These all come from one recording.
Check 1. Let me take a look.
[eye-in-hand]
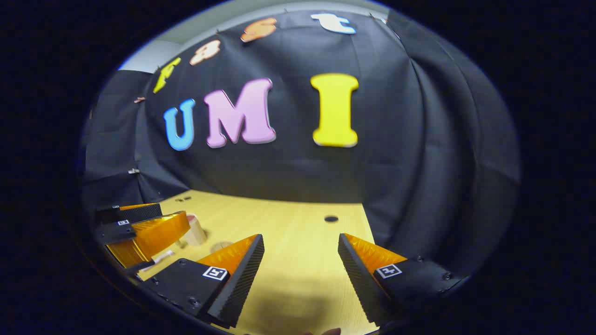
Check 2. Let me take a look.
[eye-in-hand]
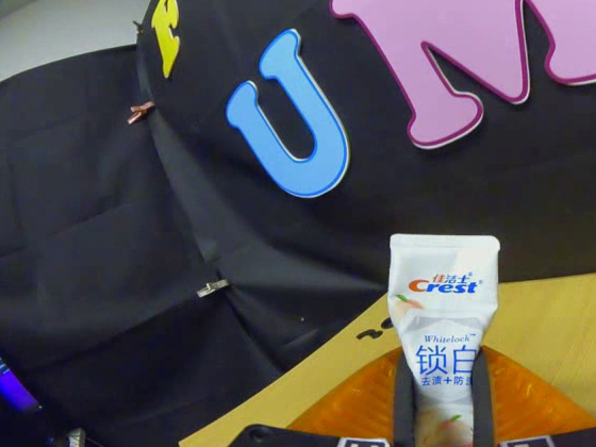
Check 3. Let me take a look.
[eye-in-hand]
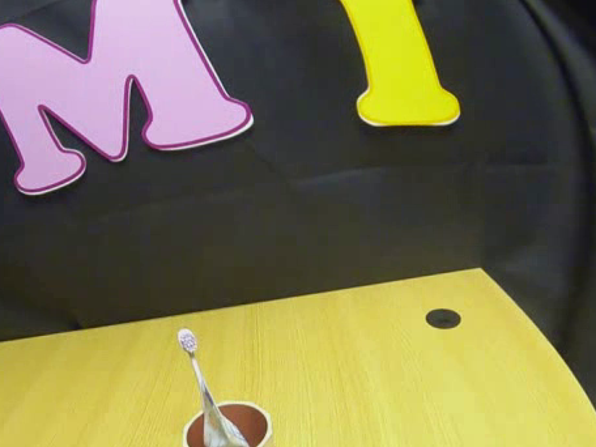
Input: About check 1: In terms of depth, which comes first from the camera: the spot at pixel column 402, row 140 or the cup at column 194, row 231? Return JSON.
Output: {"result": "cup at column 194, row 231"}
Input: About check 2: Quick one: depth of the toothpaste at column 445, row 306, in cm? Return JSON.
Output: {"result_cm": 12.1}
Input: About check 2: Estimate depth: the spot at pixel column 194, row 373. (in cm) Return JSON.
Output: {"result_cm": 99.0}
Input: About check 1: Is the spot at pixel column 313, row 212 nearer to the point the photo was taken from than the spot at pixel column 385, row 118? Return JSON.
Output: {"result": false}
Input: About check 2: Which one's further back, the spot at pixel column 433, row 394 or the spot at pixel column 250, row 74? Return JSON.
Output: {"result": "spot at pixel column 250, row 74"}
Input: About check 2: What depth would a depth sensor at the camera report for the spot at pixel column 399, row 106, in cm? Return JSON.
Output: {"result_cm": 42.5}
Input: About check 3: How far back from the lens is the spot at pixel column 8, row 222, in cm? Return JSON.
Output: {"result_cm": 54.9}
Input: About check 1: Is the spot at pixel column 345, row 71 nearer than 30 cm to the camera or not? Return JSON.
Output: {"result": false}
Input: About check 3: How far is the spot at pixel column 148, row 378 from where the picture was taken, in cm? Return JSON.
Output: {"result_cm": 53.3}
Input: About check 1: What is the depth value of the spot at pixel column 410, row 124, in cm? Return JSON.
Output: {"result_cm": 42.2}
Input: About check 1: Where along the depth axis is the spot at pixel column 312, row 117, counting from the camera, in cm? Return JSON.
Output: {"result_cm": 51.6}
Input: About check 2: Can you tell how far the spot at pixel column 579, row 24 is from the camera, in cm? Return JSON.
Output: {"result_cm": 19.5}
